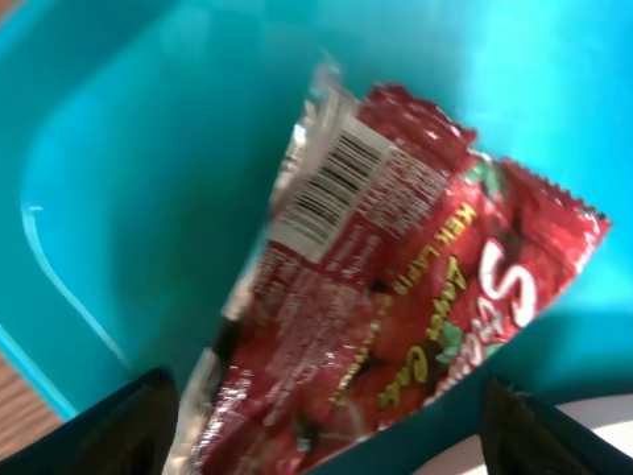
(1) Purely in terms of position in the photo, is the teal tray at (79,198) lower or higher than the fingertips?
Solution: higher
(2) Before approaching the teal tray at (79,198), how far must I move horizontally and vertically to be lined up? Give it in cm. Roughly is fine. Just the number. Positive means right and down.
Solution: -7, -3
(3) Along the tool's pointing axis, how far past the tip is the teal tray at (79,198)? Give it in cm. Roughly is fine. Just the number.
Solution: 4
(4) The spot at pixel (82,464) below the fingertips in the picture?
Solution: yes
